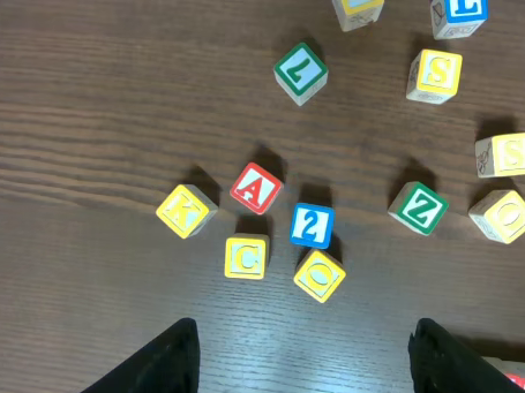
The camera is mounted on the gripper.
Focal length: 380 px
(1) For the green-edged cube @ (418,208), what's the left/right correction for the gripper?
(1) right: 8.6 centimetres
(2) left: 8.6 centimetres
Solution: (1)
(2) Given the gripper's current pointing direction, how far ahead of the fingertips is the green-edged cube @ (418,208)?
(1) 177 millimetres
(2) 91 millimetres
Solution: (1)
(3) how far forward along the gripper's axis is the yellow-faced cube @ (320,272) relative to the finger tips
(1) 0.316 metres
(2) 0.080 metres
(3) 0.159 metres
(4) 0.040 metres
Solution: (3)
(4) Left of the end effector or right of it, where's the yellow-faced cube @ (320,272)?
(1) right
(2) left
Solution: (1)
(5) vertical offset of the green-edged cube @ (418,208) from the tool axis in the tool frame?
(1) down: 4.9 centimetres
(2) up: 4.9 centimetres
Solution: (1)
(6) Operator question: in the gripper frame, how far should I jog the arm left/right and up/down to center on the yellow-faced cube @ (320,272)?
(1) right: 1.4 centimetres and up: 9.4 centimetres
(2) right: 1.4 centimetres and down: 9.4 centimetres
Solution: (2)
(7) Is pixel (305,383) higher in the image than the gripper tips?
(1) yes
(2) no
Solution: (2)
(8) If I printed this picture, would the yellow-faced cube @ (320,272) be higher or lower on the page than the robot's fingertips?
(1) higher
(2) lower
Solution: (1)
